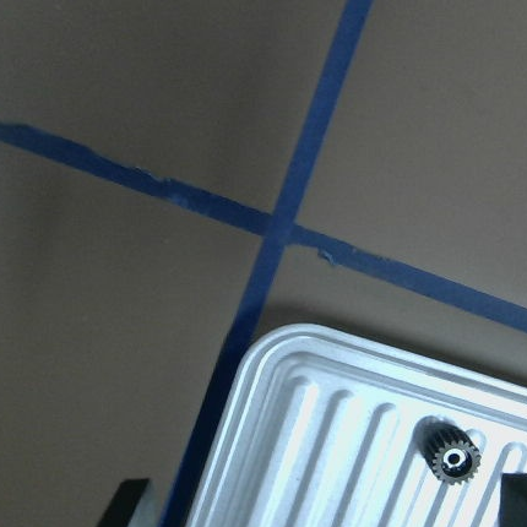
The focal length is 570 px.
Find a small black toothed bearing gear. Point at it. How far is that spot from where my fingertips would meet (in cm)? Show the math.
Where the fingertips would meet: at (322, 489), depth ≈ 16.0 cm
Small black toothed bearing gear: at (451, 455), depth ≈ 24.4 cm
Forward = object depth - fingertip depth = 24.4 - 16.0 = 8.4 cm
Right of the fingertips ≈ 6.1 cm
Down from the fingertips ≈ 1.6 cm
Total distance = √(forward² + right² + down²) = √(8.4² + 6.1² + 1.6²) = 10.5 cm
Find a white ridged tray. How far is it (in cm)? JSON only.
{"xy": [318, 487], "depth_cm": 25.3}
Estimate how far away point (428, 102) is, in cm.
23.4
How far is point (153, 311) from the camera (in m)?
0.244
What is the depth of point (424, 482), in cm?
25.4
